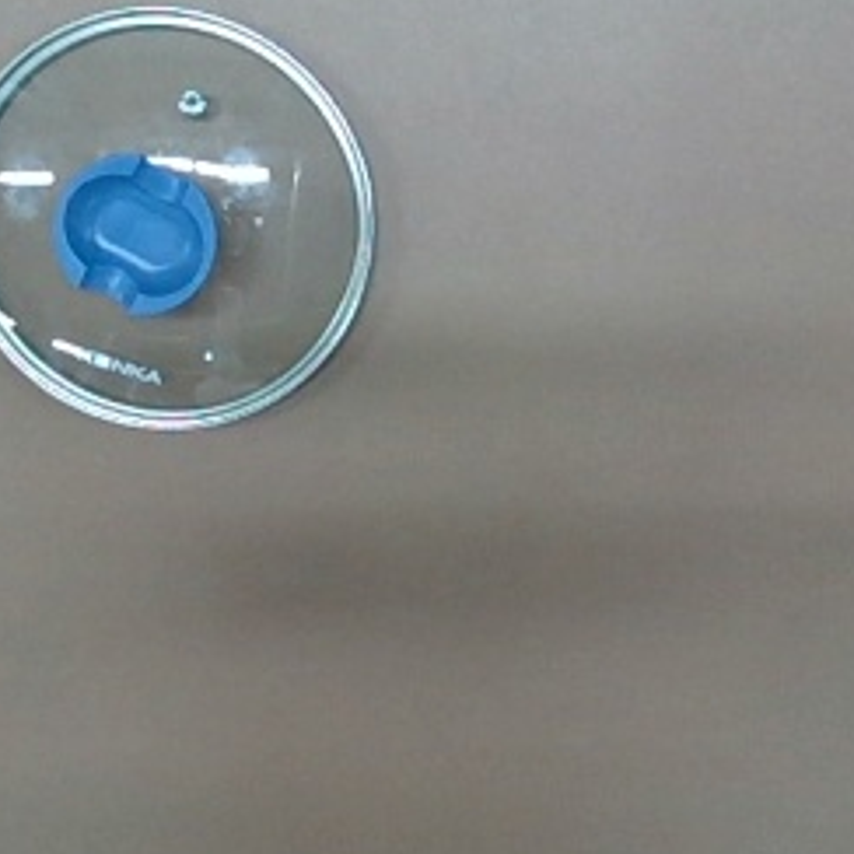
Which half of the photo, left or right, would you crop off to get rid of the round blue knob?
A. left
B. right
A. left
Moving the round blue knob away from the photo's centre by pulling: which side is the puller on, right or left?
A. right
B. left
B. left
